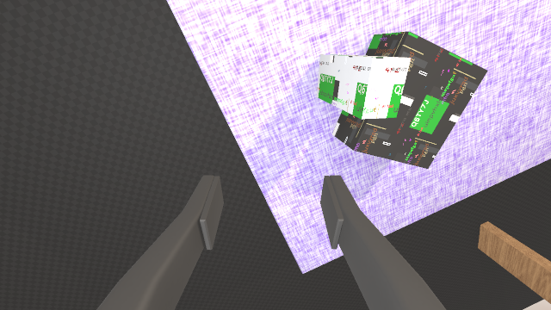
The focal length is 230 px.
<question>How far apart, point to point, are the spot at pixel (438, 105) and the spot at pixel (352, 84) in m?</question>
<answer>0.144</answer>
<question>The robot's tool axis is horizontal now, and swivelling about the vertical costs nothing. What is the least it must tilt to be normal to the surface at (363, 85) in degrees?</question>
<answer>1</answer>
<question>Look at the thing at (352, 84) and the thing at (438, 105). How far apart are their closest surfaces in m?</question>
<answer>0.010</answer>
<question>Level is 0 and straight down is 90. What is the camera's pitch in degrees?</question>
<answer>62</answer>
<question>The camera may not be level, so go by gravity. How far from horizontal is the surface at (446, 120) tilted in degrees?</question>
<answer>0</answer>
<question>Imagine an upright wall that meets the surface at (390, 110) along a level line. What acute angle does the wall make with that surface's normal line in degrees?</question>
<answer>0</answer>
